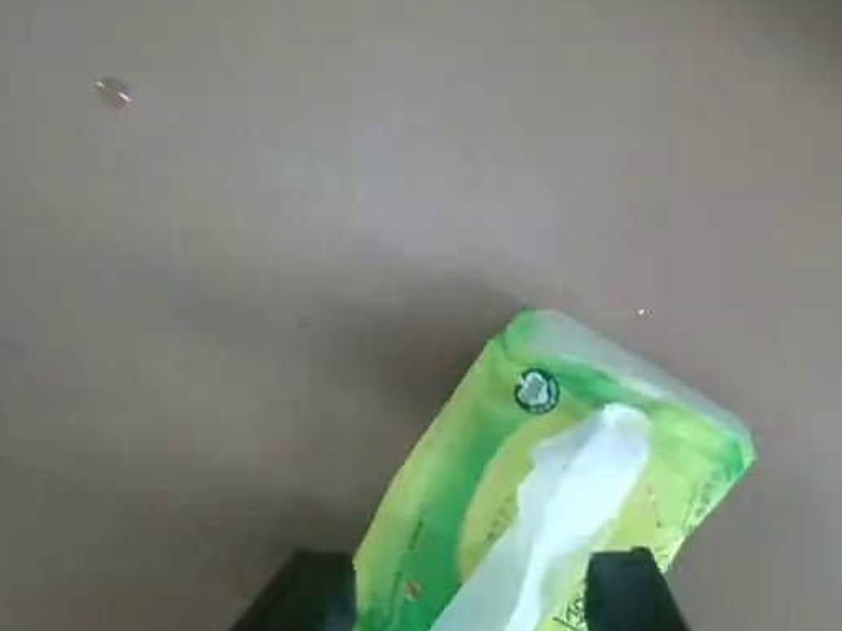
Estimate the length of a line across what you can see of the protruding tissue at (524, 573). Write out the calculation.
Real span ≈ 2.9 cm
Edges: (488, 551), (567, 599)
Apparent span = √((567 - 488)² + (599 - 551)²) = 92 px
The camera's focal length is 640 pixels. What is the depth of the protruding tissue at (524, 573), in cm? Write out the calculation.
Distance = focal length × real span / apparent span = 640 × 2.9 / 92 = 20.2 cm
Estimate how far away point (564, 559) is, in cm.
20.1
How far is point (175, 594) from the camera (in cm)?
26.3
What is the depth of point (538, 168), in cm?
25.2
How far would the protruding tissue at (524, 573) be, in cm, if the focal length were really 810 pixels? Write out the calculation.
Distance = focal length × real span / apparent span = 810 × 2.9 / 92 = 25.5 cm
